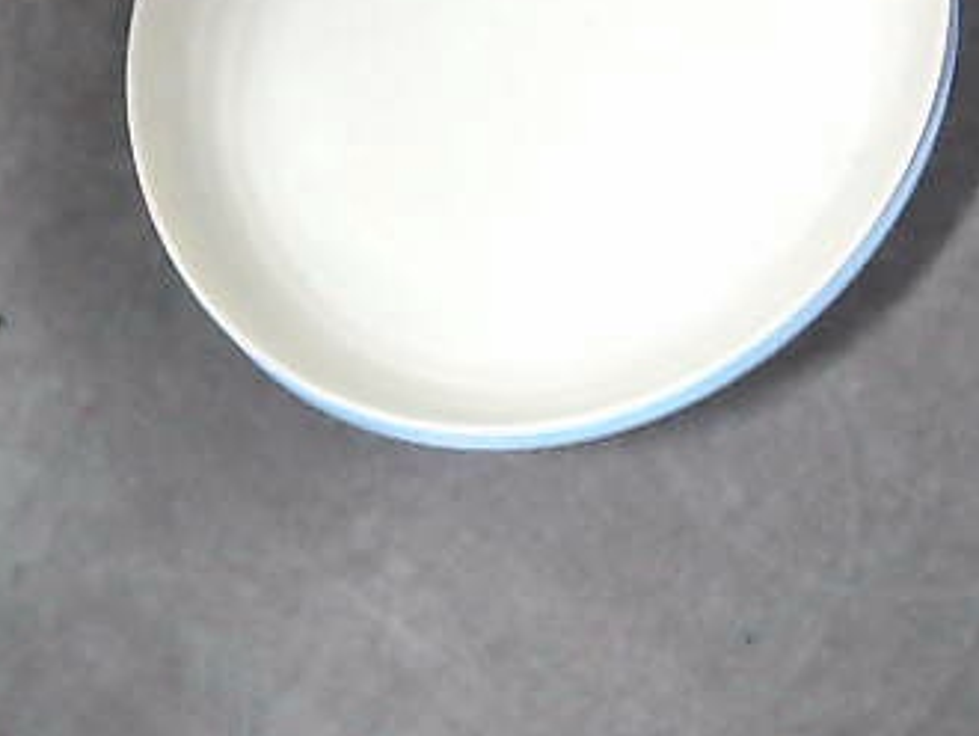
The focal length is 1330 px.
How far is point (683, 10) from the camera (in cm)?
33.9
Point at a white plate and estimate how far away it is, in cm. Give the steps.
Location: (538, 93)
Edge pixels: (129, 118), (938, 118)
Apparent size = 938 - 129 = 809 px
Real size ≈ 20.2 cm
Depth = focal length × real size / apparent size = 1330 × 20.2 / 809 = 33.2 cm
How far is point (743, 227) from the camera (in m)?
0.32
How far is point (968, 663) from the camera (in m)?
0.29
